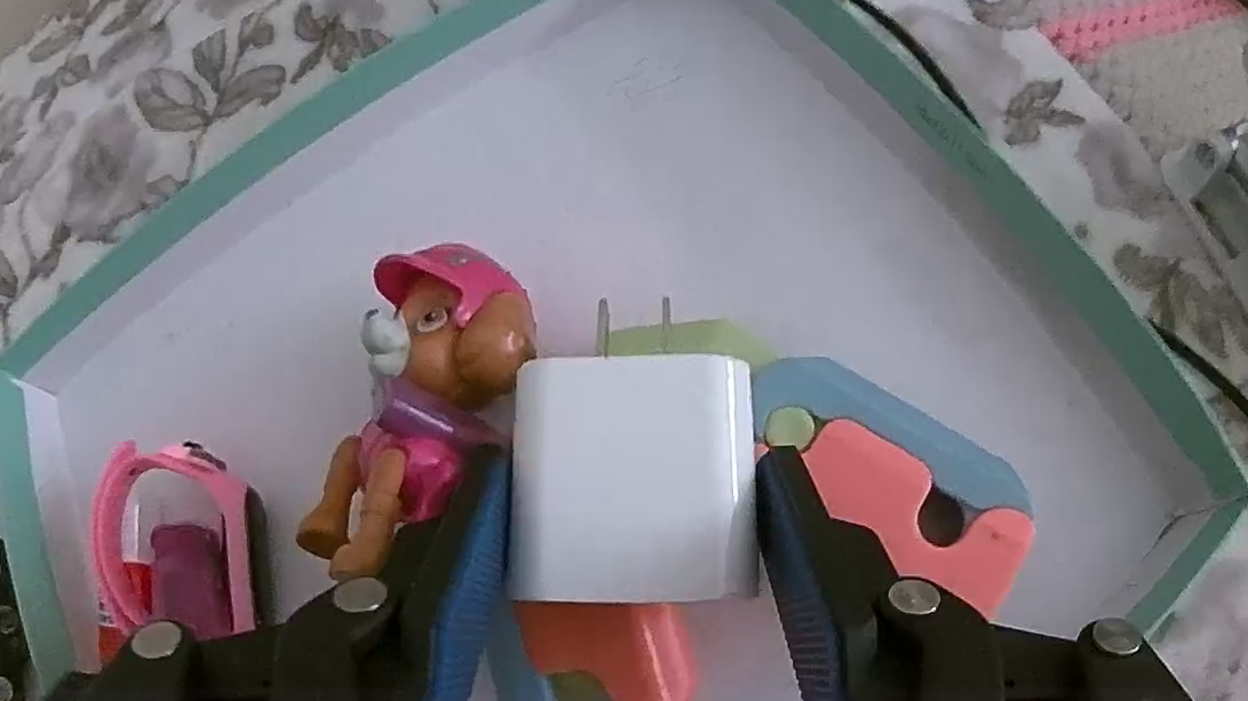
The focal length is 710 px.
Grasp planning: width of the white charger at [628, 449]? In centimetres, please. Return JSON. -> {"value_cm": 4}
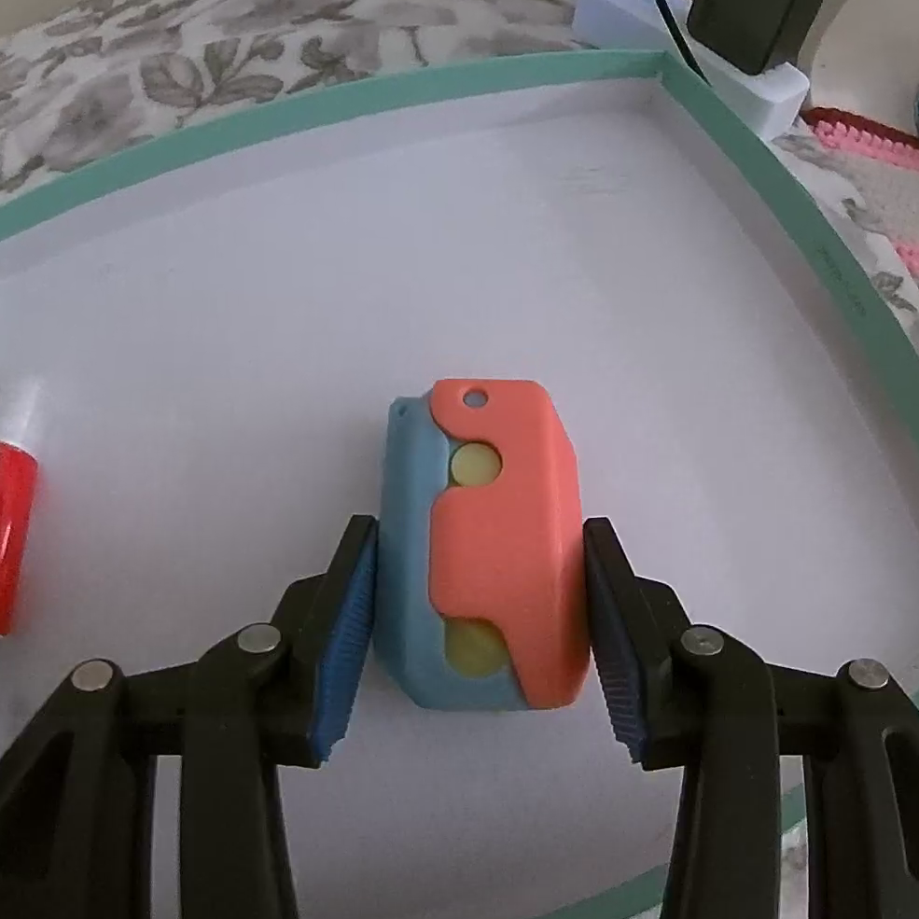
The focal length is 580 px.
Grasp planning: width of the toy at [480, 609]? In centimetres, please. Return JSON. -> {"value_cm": 4}
